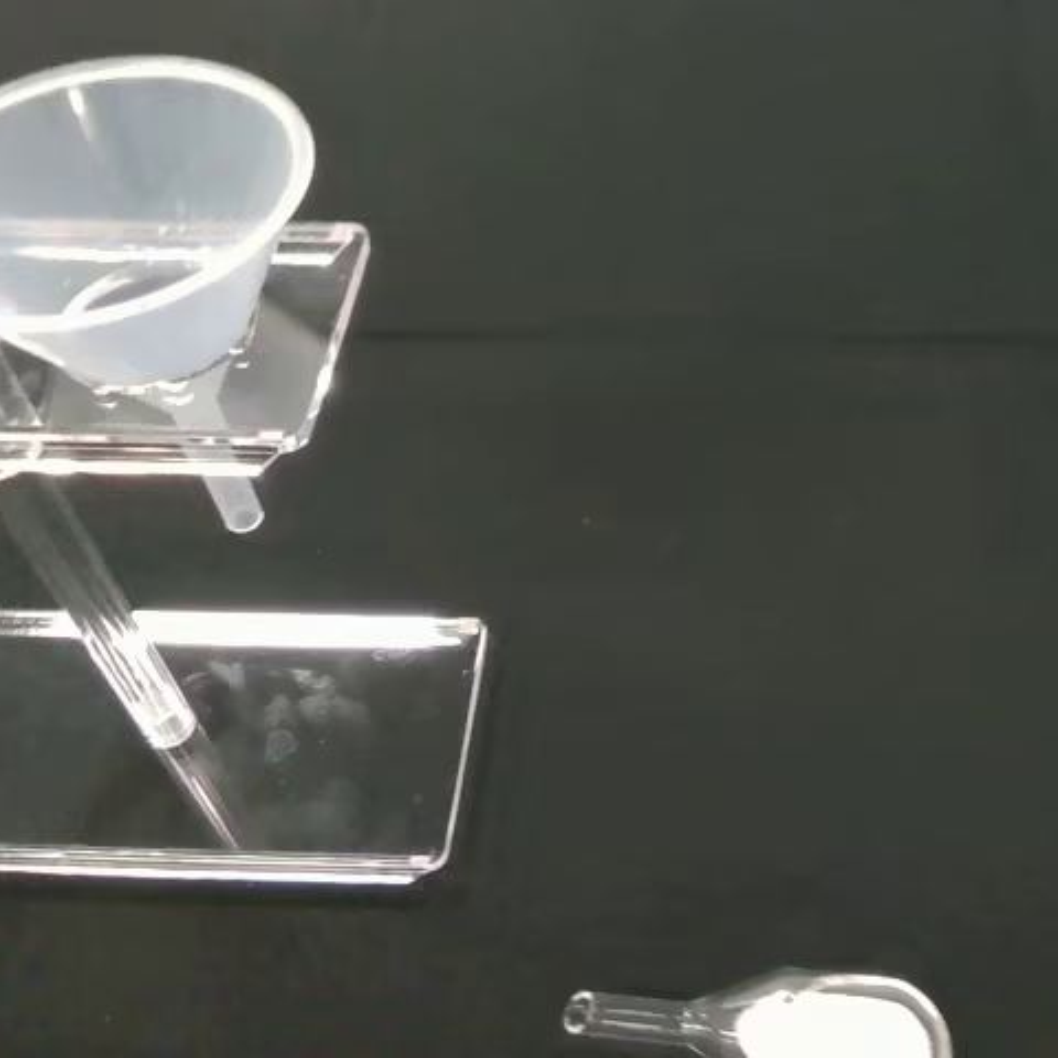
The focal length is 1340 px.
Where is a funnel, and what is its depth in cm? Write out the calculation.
Pixel: (146, 181)
Edge pixels: (147, 58), (147, 384)
Span in the image = 384 − 58 = 326 px
True span ≈ 7.4 cm
Distance = focal length × true span / span in the image = 1340 × 7.4 / 326 = 30.4 cm
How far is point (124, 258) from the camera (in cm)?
30.0
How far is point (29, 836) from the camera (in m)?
0.431
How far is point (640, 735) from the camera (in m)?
0.450
